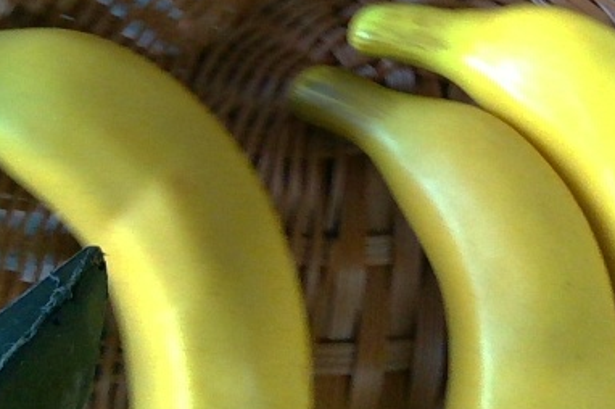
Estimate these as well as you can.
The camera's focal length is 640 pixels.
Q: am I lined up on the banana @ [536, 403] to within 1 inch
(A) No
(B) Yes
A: (A) No
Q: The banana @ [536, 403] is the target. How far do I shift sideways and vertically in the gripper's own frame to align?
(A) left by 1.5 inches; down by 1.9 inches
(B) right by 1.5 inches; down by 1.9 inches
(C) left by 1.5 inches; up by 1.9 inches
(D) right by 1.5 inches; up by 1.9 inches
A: (B) right by 1.5 inches; down by 1.9 inches
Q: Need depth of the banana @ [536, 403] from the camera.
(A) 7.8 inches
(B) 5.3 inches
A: (B) 5.3 inches
